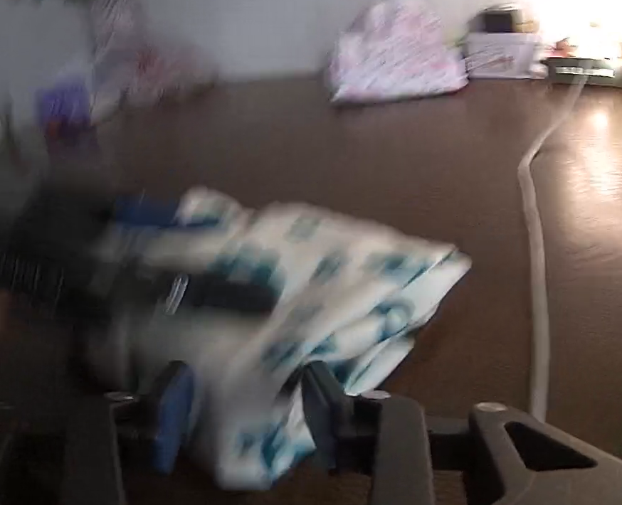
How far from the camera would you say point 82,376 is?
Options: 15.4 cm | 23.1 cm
23.1 cm

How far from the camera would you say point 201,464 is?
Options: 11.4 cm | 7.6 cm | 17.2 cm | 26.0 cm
17.2 cm

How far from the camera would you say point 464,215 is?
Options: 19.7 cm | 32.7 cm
32.7 cm

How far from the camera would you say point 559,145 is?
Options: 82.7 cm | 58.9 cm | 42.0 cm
42.0 cm

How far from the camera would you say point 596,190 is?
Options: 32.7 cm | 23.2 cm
32.7 cm

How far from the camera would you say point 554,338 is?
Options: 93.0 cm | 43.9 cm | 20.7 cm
20.7 cm

